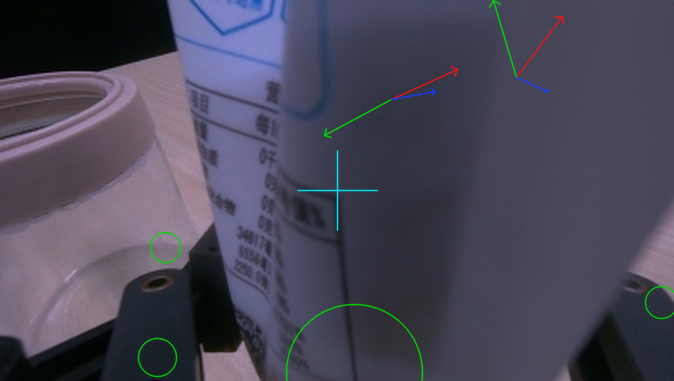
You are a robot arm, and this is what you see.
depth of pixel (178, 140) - 291 mm
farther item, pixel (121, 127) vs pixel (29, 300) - pixel (29, 300)
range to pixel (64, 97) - 128 mm
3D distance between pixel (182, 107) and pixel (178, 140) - 77 mm
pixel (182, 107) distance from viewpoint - 351 mm
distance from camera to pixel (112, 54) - 563 mm
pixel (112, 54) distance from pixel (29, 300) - 550 mm
